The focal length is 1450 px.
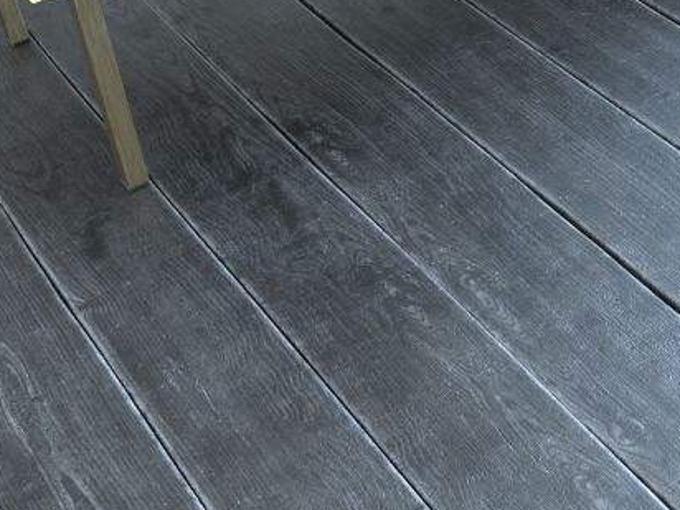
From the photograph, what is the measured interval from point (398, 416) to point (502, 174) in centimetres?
39

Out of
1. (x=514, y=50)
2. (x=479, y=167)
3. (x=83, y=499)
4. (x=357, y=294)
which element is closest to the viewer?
(x=83, y=499)

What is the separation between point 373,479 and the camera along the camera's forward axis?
140cm

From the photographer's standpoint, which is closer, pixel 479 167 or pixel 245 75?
pixel 479 167

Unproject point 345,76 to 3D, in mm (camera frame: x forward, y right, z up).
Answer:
(1902, 8, 235)

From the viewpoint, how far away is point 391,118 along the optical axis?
182cm

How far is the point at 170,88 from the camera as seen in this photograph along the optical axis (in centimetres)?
194

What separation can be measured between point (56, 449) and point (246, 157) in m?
0.48

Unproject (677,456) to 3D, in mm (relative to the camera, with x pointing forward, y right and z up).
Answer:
(1370, 313, -185)

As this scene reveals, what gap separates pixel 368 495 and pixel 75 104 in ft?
2.62

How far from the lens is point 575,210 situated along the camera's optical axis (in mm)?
1645

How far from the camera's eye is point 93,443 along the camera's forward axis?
4.87ft

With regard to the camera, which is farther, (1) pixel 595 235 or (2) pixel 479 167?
(2) pixel 479 167

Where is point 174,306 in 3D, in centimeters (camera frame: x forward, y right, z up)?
(162, -18, -6)

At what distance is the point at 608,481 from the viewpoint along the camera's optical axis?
136 centimetres

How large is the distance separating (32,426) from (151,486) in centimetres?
16

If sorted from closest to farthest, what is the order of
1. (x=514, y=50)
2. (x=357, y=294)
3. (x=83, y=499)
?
(x=83, y=499)
(x=357, y=294)
(x=514, y=50)

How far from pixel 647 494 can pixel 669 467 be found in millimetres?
38

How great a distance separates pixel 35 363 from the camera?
1.58m

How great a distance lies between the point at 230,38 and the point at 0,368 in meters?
0.64

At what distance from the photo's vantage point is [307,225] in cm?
169

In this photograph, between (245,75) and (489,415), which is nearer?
(489,415)

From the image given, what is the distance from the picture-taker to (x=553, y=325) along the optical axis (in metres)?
1.51
